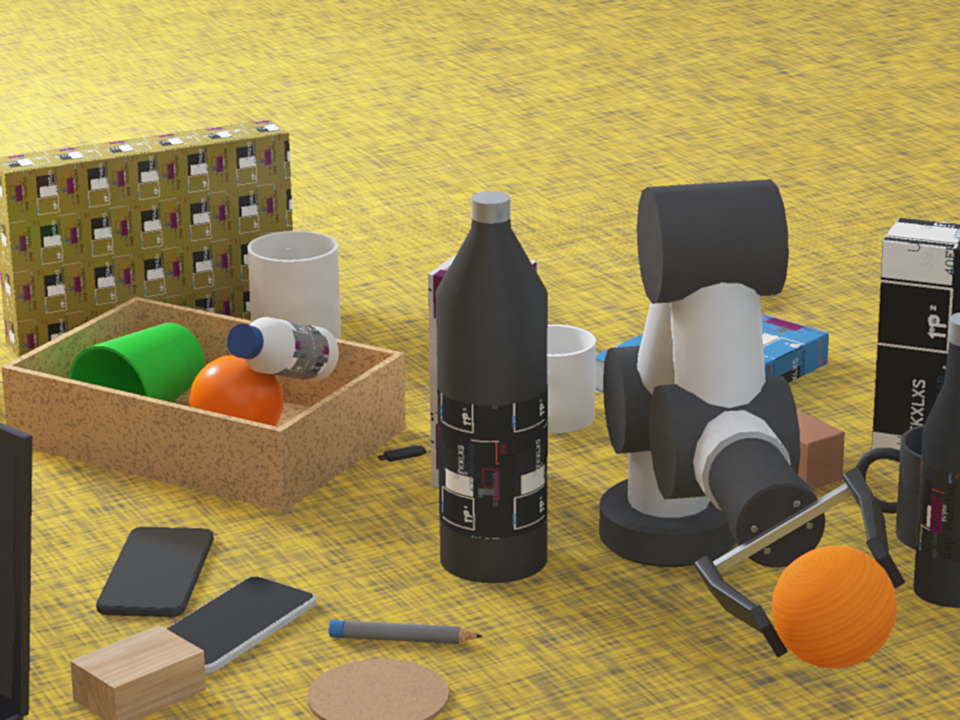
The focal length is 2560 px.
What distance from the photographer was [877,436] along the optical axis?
7.478 ft

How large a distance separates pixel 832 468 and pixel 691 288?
15.64 inches

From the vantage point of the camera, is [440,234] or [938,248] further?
[440,234]

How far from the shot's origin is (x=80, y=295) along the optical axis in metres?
2.503

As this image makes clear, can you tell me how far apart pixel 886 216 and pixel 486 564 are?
998 millimetres

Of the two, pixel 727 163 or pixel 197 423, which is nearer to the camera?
pixel 197 423

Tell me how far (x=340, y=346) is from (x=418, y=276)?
38.6 centimetres

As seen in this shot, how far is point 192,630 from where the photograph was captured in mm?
1966

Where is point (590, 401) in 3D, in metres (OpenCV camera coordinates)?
(0.101, 0.038, 2.336)

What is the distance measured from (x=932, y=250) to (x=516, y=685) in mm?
577

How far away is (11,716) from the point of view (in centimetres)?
184.0

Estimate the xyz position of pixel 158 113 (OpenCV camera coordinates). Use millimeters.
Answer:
(-411, -315, 3274)

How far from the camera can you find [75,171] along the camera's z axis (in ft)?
8.060

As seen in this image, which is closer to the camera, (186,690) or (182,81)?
(186,690)

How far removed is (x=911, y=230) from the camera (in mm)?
2234

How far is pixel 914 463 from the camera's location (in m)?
2.077

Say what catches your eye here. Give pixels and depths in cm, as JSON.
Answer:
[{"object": "phone", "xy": [155, 572], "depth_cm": 205.7}, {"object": "box", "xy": [137, 225], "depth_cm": 250.3}]

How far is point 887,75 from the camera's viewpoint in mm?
3407
